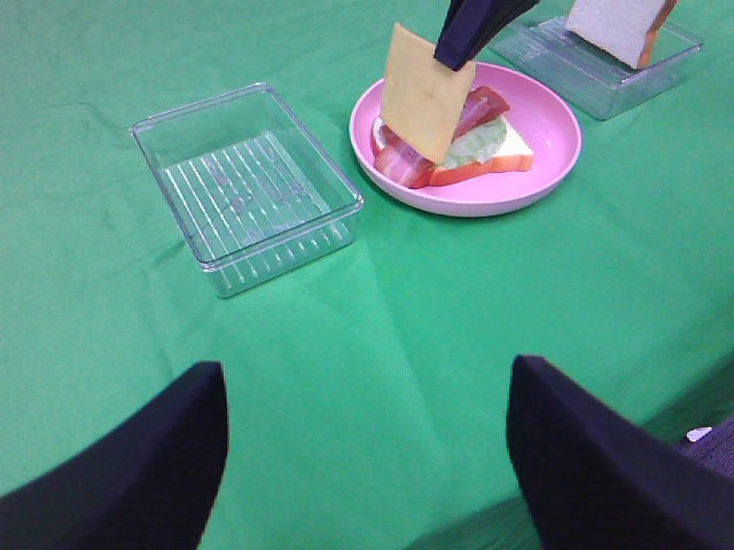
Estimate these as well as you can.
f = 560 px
Quick sanity check: the point at [634, 328] more than 20 centimetres out from the camera?
yes
Is the point at [724, 181] nearer to the point the photo was taken from than the point at [148, 415]?
no
how far away is the point at [336, 76] from the point at [508, 463]
44.6 centimetres
Checking: how far is the point at [658, 311] from the point at [634, 328]?
2.7 centimetres
From the camera's point of view, is the point at [508, 463] or the point at [314, 260] farther away?
the point at [314, 260]
Which would the camera see as farther away: the point at [336, 76] or the point at [658, 311]?
the point at [336, 76]
How far does the point at [724, 181] sit from the point at [314, 260]?
37.8 centimetres
